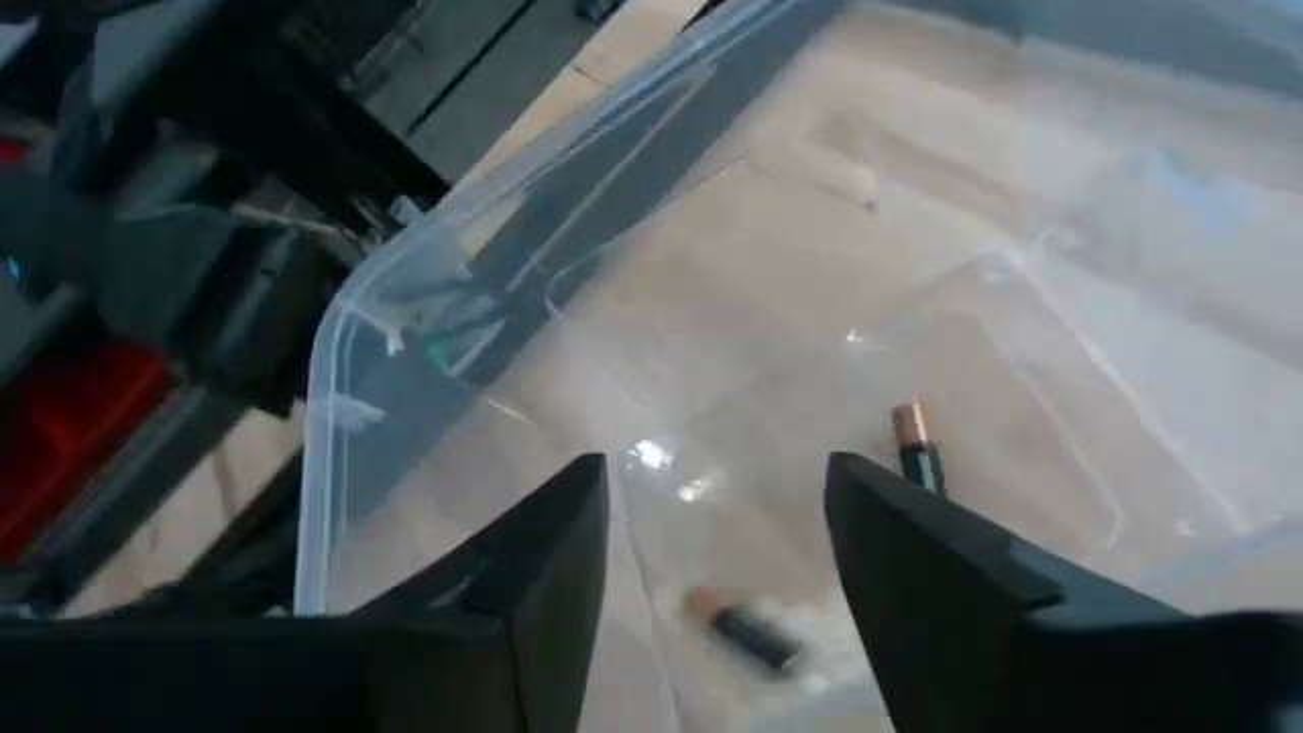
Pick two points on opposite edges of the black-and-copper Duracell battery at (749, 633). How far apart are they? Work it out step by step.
Real span ~ 5.3 cm
Endpoints: (687, 592), (794, 663)
Span in the image = sqrt((794 - 687)**2 + (663 - 592)**2) = 128 px
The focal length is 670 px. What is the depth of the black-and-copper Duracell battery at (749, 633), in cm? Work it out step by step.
Distance from the camera = focal length * real span / span in the image = 670 * 5.3 / 128 = 27.7 cm
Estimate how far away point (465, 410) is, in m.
0.406
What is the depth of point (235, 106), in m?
0.656
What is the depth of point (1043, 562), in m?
0.069
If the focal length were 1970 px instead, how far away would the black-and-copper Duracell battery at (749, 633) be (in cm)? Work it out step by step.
Distance from the camera = focal length * real span / span in the image = 1970 * 5.3 / 128 = 81.6 cm
